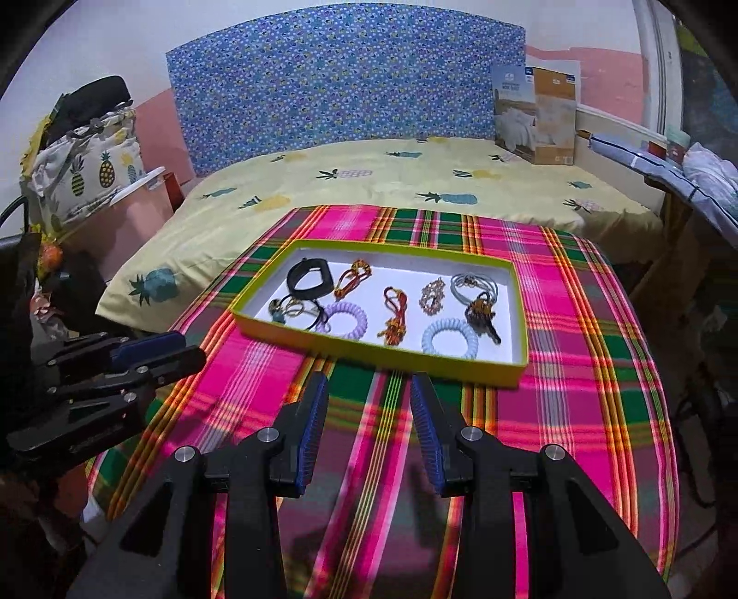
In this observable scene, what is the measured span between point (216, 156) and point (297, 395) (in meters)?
1.524

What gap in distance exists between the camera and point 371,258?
0.349 meters

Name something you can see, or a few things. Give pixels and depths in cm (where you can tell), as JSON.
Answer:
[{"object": "lilac coil band", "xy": [345, 318]}, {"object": "pale blue coil band", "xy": [449, 336]}, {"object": "blue patterned headboard", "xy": [345, 78], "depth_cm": 105.7}, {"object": "black wristband", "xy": [307, 275], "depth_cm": 35.3}, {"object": "shallow yellow-green tray", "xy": [369, 352], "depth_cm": 22.9}, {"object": "bed", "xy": [392, 179], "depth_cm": 85.8}]

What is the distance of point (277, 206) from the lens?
74.3cm

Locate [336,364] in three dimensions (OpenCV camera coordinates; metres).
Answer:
(-0.027, 0.049, 0.250)

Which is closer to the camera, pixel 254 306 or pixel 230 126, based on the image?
pixel 254 306

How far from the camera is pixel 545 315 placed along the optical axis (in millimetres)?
270

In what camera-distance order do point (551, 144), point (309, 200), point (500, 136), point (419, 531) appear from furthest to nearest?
1. point (500, 136)
2. point (551, 144)
3. point (309, 200)
4. point (419, 531)

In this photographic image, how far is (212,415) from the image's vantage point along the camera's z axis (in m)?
0.214

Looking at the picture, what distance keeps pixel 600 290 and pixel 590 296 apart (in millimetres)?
30

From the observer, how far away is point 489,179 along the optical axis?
84.4 centimetres

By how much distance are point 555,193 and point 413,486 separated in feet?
3.304

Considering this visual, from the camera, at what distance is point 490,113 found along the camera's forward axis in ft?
4.022

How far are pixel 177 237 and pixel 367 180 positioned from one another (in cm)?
61.4

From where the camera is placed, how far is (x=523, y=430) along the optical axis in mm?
184

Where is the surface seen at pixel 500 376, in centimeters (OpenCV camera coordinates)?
(10.6, 5.4, 20.5)

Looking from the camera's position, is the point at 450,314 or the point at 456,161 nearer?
the point at 450,314

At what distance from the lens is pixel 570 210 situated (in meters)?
0.649
